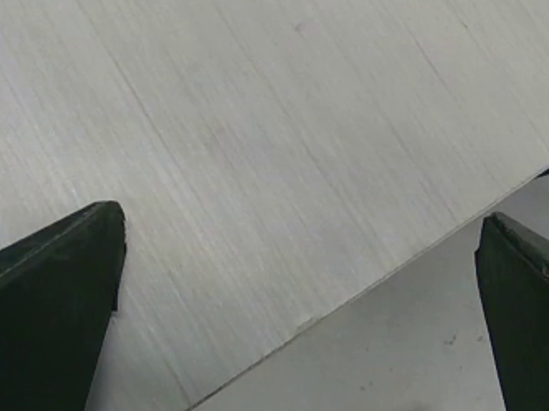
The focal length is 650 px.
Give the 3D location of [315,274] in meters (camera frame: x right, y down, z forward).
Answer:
(0.011, 0.017, 0.164)

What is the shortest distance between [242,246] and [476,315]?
16.44 inches

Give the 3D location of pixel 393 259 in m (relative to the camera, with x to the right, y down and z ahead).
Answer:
(0.031, 0.014, 0.168)

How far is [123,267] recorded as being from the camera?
6.12 inches

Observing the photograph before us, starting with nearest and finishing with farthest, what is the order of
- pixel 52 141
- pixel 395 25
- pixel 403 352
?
pixel 52 141 < pixel 395 25 < pixel 403 352

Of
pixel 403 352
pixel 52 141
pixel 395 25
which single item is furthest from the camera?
pixel 403 352

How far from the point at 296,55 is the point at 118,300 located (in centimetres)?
7.8

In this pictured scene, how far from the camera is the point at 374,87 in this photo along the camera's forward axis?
177mm

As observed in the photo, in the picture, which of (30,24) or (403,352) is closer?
(30,24)

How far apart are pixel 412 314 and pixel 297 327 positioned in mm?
384

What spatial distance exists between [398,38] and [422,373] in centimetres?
38.8

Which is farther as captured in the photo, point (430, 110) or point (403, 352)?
point (403, 352)

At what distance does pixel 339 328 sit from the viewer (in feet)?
1.68

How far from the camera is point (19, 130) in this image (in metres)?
0.16

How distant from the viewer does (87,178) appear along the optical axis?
16.0 centimetres

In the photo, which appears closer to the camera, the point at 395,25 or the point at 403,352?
the point at 395,25

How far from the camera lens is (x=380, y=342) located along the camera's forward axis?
51.6 cm

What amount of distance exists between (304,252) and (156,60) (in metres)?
0.06

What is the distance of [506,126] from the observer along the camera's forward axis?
0.18 meters

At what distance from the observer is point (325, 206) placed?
16.8 centimetres

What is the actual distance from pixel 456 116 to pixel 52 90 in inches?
4.22

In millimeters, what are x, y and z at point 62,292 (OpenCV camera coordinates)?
(-38, 15, 120)

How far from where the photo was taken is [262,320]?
0.16m
